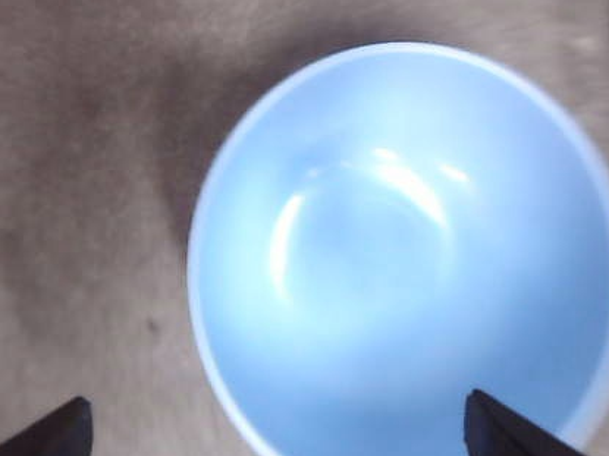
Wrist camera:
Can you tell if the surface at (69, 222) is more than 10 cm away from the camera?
yes
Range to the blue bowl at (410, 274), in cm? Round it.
I'd say 25 cm.
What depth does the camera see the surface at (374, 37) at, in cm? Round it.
Its depth is about 26 cm.
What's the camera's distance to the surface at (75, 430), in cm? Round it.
That's 11 cm.
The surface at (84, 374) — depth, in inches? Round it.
Roughly 9 in from the viewpoint.
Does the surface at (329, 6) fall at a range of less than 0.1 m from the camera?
no
